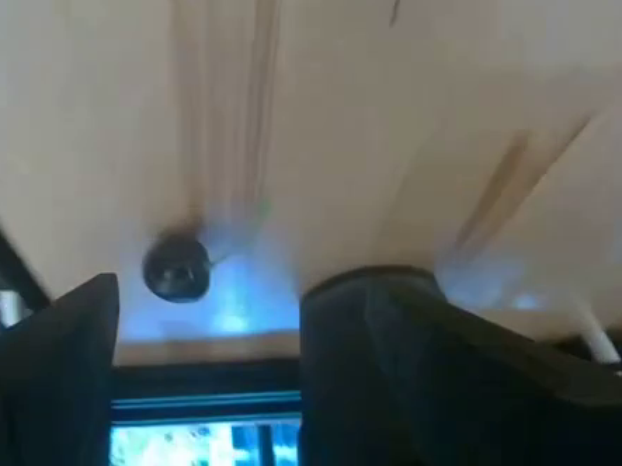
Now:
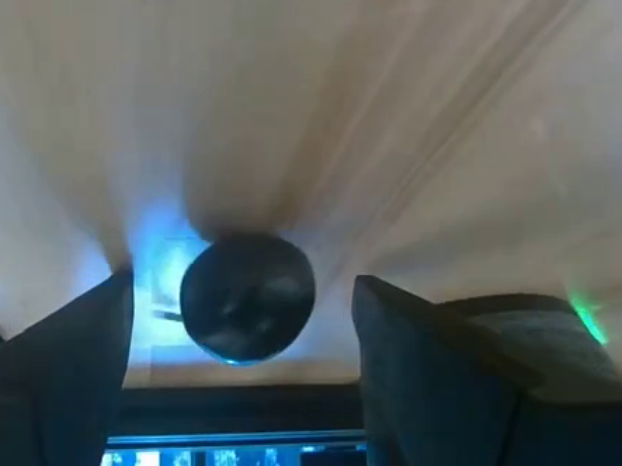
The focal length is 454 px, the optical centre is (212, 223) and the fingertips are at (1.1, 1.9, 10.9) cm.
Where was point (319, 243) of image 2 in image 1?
[228, 236]
